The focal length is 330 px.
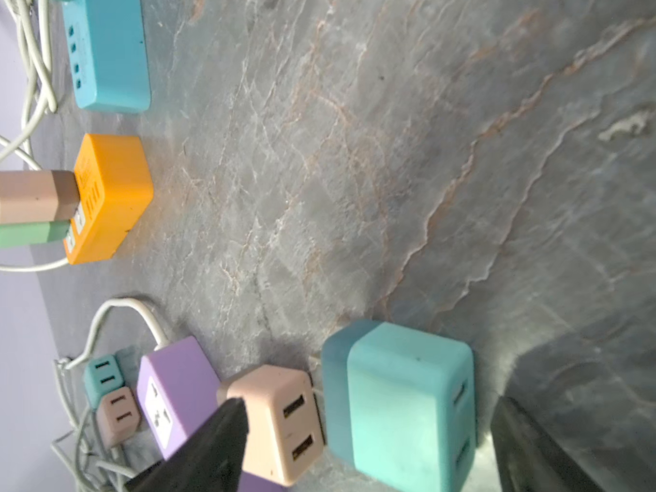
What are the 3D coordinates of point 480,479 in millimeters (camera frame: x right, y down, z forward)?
(52, 73, 107)

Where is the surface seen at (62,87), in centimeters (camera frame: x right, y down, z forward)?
(-29.6, -16.9, 40.1)

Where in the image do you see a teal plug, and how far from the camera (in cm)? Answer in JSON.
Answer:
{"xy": [401, 413], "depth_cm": 9.2}

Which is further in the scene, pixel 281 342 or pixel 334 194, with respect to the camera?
pixel 281 342

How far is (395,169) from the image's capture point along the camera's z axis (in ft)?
0.36

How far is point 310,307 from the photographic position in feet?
0.51

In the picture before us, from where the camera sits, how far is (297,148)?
14.4 cm

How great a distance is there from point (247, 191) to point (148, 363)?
0.432ft

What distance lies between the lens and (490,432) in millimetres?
102

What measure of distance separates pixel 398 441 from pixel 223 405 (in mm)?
52

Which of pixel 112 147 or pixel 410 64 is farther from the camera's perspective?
pixel 112 147

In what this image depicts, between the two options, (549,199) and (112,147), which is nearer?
(549,199)

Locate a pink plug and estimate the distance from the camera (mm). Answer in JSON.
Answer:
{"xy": [275, 418], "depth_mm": 144}

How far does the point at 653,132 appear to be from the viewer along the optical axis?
0.06 meters

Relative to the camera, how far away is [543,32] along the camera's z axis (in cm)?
7.4

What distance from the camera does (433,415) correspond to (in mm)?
86

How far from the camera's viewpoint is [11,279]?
2.559ft

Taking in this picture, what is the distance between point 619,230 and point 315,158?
0.343 ft

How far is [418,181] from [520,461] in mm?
76
